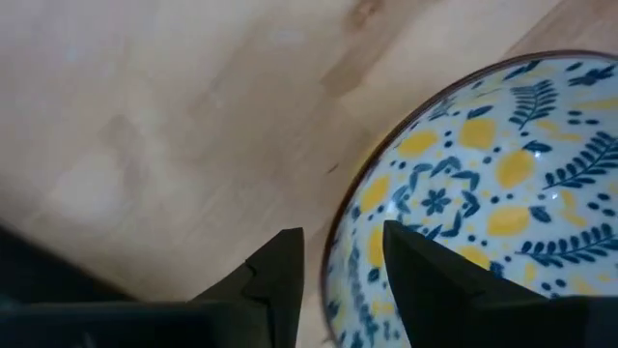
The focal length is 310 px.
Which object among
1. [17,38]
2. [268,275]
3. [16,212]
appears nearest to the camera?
[268,275]

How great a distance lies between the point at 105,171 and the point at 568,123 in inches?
7.44

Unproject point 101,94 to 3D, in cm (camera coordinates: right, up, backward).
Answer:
(-7.9, 3.1, -11.6)

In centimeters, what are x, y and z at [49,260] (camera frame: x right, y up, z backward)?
(-11.1, -3.5, -13.1)

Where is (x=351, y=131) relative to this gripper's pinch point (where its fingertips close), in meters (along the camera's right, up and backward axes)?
(0.007, 0.039, -0.026)

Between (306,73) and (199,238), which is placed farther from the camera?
(199,238)

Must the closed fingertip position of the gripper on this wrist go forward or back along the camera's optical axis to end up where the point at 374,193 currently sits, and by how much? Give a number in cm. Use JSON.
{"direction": "forward", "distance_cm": 2.4}

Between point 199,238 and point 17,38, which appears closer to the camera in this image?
point 17,38

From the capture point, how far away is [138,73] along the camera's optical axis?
0.12 metres

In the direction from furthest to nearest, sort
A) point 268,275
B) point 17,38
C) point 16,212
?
point 16,212 > point 17,38 > point 268,275

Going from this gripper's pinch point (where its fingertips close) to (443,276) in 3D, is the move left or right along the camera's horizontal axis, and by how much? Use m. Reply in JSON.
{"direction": "right", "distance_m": 0.018}

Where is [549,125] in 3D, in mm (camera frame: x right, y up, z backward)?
(99, 21, -128)

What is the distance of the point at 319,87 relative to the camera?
12.7 centimetres

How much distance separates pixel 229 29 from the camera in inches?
4.49

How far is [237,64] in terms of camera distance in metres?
0.12

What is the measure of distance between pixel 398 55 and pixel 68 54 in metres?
0.12

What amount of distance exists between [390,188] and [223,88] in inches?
3.16

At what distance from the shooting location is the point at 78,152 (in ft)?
0.40

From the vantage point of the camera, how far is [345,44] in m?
0.12

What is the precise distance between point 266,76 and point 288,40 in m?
0.02

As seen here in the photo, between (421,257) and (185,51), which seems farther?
(185,51)

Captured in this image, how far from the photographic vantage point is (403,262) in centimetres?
8.7

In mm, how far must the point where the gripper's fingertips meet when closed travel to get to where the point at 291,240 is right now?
26

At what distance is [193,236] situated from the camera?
14.3 centimetres

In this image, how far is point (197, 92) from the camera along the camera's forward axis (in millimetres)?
121

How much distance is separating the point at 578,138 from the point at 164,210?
177 millimetres

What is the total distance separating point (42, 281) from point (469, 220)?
18.7cm
